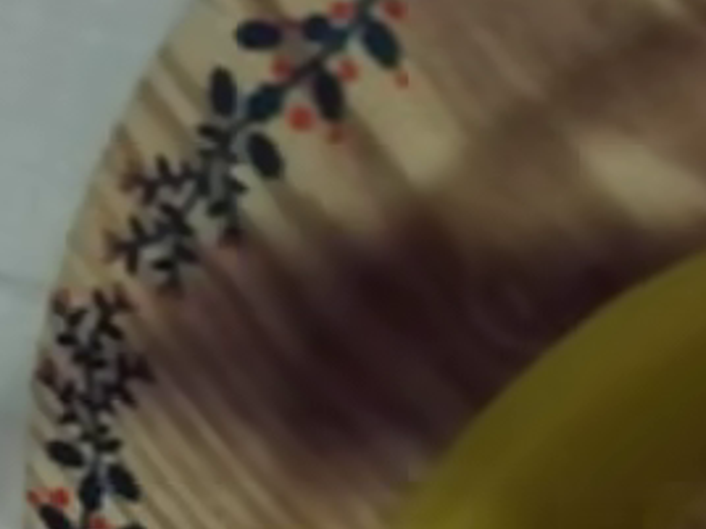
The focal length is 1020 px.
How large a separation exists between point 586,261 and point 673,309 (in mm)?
18

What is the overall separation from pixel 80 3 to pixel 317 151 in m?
0.06

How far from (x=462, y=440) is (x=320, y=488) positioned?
0.096ft

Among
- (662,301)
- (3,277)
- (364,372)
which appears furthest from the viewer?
(3,277)

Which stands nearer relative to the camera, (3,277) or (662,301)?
(662,301)

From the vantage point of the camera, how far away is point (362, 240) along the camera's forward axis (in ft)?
0.55

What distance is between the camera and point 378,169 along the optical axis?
0.544 ft

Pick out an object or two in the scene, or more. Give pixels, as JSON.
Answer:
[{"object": "banana", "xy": [601, 477]}]

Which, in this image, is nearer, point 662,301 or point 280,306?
point 662,301

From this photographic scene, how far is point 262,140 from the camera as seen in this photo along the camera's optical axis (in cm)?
17.2

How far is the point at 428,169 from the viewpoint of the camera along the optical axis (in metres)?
0.16

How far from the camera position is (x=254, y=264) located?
17.4 cm

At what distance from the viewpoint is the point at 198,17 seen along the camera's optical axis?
17.3 centimetres

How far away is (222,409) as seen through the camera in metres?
0.18

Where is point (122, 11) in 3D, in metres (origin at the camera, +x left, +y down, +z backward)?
(0.044, -0.048, -0.186)

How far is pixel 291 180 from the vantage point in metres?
0.17

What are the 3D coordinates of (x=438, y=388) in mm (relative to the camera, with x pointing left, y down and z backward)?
(-14, 20, -165)

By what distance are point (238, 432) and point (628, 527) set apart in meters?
0.07
